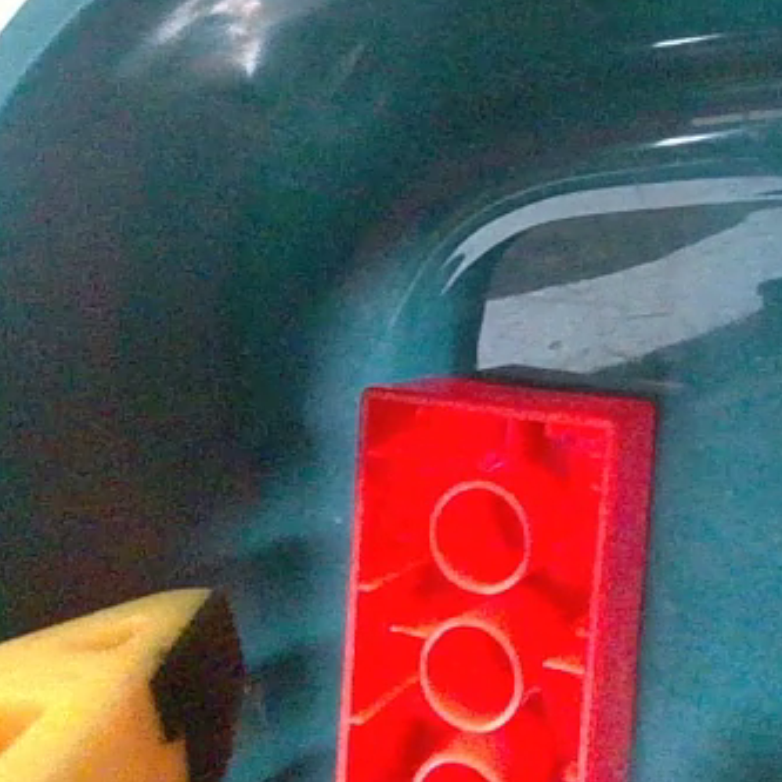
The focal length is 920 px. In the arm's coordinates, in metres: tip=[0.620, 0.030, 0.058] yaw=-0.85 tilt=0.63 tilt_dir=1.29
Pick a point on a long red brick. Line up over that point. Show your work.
Long red brick: pixel (491, 609)
Where the gripper would land: (556, 601)
Offset right in the image ≈ -0.008 m
Offset up in the image ≈ -0.001 m
Image right, in the arm's axes = (cos(yaw), sin(yaw)) = (cos(-0.85), sin(-0.85)) = (0.660, -0.751)
Image up, in the arm's axes = (-sin(yaw), cos(yaw)) = (0.751, 0.660)
Move = offset right × image right + offset up × image up = -0.008 × (0.660, -0.751) + (-0.001) × (0.751, 0.660) = (-0.006, 0.005) m
New position = tip + move = (0.620, 0.030) + (-0.006, 0.005) = (0.614, 0.035) m
Length of the move = √((-0.006)² + 0.005²) = 0.008 m
Lined up before the move (within 0.02 m)? 0.008 < 0.02, so yes
